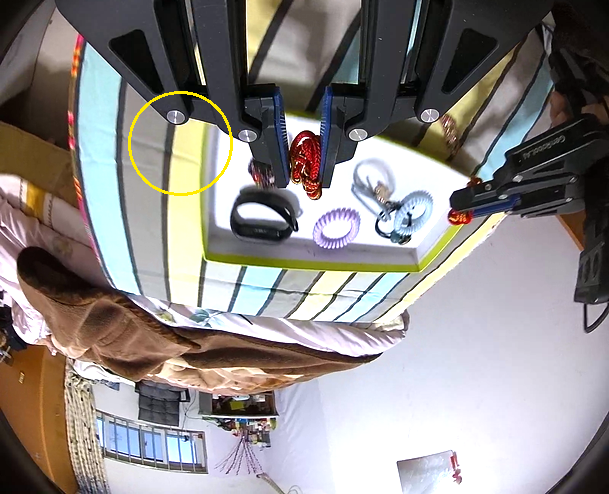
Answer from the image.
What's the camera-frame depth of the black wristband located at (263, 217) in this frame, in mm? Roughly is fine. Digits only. 231
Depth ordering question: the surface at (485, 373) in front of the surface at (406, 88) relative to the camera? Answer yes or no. No.
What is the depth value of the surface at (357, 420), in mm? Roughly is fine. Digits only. 1246
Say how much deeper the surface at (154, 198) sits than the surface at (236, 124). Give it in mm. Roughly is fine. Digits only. 126
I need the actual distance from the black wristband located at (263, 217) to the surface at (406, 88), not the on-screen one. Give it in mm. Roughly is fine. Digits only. 190
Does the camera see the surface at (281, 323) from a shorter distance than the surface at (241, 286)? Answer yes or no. No.
